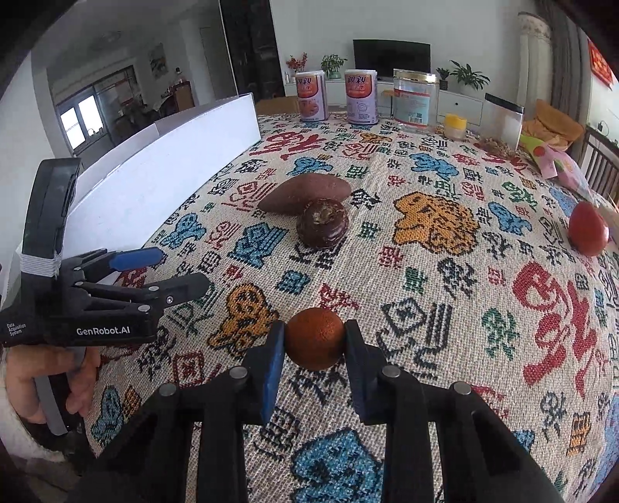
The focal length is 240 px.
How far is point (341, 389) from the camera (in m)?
0.121
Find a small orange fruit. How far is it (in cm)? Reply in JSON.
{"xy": [314, 339], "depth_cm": 10.8}
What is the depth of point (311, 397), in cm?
12.0
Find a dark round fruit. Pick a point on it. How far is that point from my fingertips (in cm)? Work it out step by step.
Where the fingertips would meet: pixel (314, 332), depth ≈ 12.9 cm
Dark round fruit: pixel (322, 226), depth ≈ 18.4 cm
Forward = object depth − fingertip depth = 18.4 − 12.9 = 5.5 cm
Right of the fingertips ≈ 0.6 cm
Down from the fingertips ≈ -6.7 cm
Straight-line distance = √(forward² + right² + down²) = √(5.5² + 0.6² + (-6.7)²) = 8.7 cm
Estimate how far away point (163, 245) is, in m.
0.229
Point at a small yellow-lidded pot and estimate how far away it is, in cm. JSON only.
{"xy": [455, 127], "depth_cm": 33.8}
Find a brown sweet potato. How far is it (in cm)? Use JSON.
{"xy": [306, 192], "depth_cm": 20.3}
